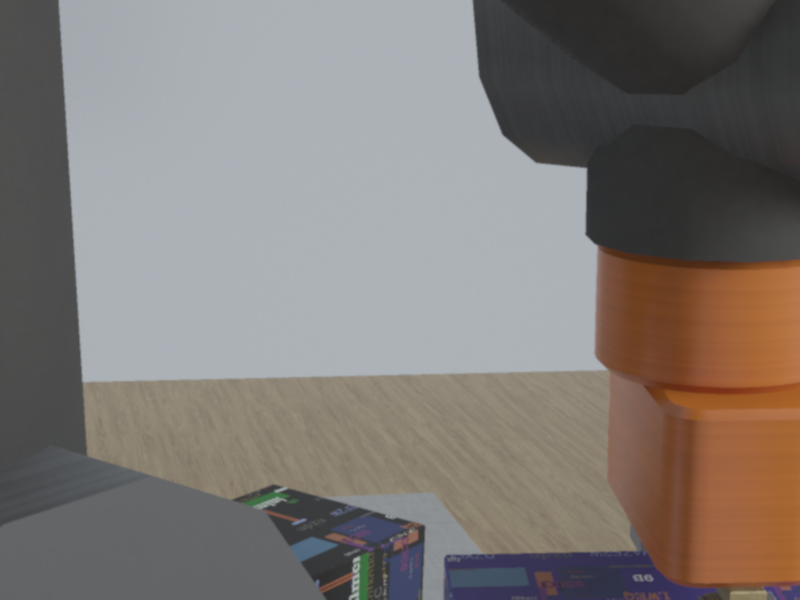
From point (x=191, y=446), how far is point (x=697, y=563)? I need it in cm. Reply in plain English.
392cm or so.
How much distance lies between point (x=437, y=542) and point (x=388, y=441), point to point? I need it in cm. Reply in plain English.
Around 356cm, point to point.
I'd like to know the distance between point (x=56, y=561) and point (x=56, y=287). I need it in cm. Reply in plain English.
I'd say 4cm.
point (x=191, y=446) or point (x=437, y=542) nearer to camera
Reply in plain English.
Point (x=437, y=542) is closer to the camera.
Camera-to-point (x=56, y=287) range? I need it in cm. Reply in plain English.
Close to 20cm.
